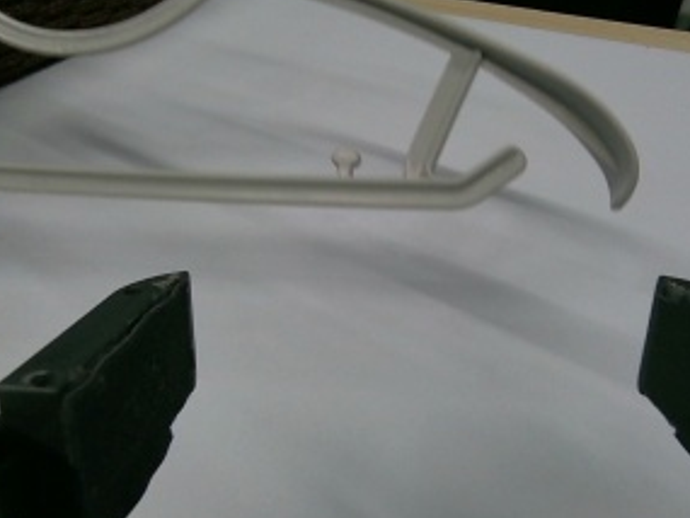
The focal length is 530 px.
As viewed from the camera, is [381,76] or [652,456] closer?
[652,456]

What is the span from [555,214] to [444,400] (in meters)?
0.108

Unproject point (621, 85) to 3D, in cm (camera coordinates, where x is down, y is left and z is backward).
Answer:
(-10.3, -16.4, -30.4)

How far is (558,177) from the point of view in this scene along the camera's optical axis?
0.829 feet

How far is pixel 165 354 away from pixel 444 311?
14.1 cm

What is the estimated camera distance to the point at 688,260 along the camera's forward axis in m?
0.206

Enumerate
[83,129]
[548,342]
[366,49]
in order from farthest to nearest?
[366,49]
[83,129]
[548,342]

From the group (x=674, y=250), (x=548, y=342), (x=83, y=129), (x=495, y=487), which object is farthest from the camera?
(x=83, y=129)

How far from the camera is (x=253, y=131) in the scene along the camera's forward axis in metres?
0.312

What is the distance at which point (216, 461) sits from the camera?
0.172 m

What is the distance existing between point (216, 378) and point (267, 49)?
11.07 inches

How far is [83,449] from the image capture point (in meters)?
0.062

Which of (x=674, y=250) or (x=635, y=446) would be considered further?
(x=674, y=250)

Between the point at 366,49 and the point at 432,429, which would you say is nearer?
the point at 432,429

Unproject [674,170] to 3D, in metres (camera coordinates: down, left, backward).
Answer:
(-0.043, -0.159, -0.246)

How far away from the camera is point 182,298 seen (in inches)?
3.40

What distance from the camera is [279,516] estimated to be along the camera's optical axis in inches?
6.20

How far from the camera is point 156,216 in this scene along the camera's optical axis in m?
0.266

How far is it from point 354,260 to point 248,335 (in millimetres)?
56

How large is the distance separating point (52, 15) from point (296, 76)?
0.672 ft

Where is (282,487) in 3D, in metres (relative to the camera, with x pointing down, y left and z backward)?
(0.071, 0.019, -0.164)

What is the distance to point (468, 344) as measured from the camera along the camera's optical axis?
19.2 cm

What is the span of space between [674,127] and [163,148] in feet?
0.928
